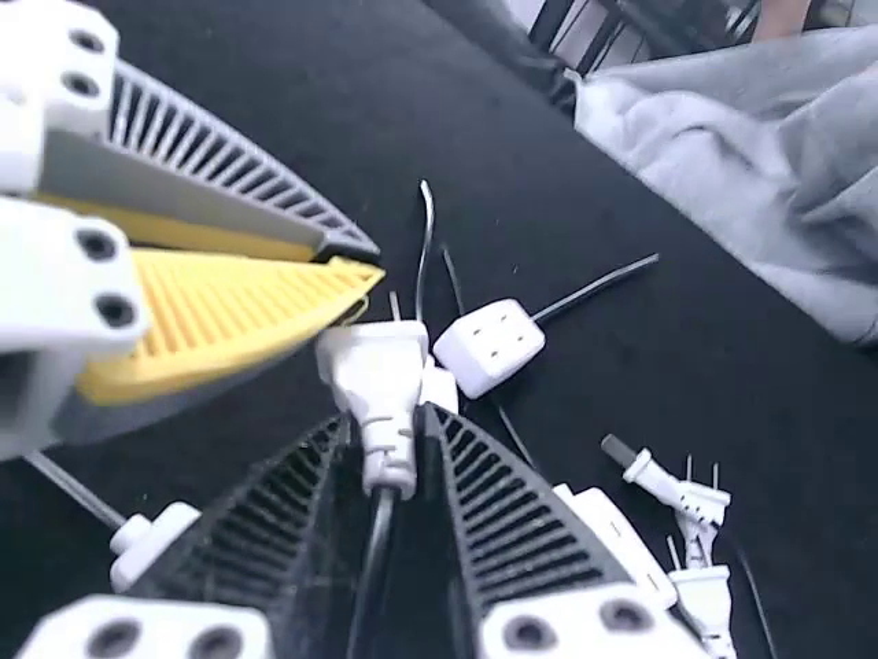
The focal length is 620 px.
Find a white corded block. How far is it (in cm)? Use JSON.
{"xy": [486, 346], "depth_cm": 26.3}
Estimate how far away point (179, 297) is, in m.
0.10
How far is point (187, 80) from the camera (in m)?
0.33
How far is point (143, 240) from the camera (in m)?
0.12
